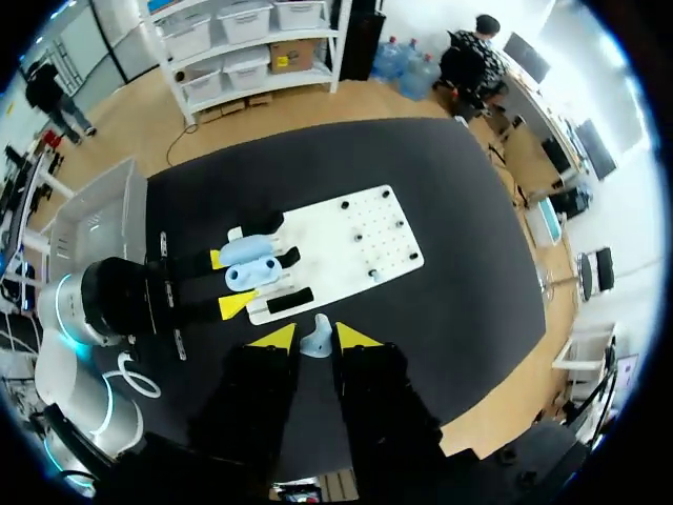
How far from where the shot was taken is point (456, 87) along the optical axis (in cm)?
130.9

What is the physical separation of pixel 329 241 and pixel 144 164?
1.742m

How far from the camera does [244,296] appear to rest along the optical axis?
0.182m

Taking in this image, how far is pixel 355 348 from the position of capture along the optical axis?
0.292ft

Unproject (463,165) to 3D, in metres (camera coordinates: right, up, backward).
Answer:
(0.337, 0.193, -0.436)

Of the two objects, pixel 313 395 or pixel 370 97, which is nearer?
pixel 313 395

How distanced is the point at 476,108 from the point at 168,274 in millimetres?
2278

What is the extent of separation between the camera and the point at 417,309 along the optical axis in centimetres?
33.8

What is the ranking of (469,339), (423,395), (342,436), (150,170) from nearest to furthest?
(342,436) → (423,395) → (469,339) → (150,170)

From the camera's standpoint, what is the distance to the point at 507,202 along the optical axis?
0.425 m

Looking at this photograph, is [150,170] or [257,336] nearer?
[257,336]

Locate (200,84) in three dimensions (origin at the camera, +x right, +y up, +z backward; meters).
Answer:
(-0.818, 1.070, -1.016)

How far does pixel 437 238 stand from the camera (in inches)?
14.78

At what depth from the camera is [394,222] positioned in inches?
14.53

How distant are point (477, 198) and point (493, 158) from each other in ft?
5.458

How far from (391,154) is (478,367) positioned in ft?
1.569

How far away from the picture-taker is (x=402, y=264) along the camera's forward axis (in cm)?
35.0
